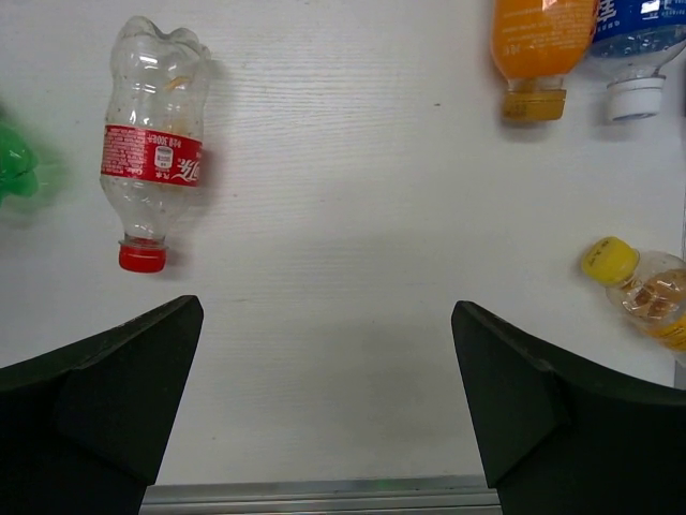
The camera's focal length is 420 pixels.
Q1. Which is horizontally closer to the left edge of the image, the blue bottle near <639, 32> or the red-labelled bottle near <161, 75>?
Options: the red-labelled bottle | the blue bottle
A1. the red-labelled bottle

Q2. If the robot turned its wrist camera as little as possible so that the blue bottle near <639, 32> just slipped out of view, would it turn right or left?
Options: right | left
A2. left

Q3. If someone wants the gripper to touch the red-labelled bottle near <161, 75>, which way, right or left, should they move it in the camera's view?
Options: right | left
A3. left

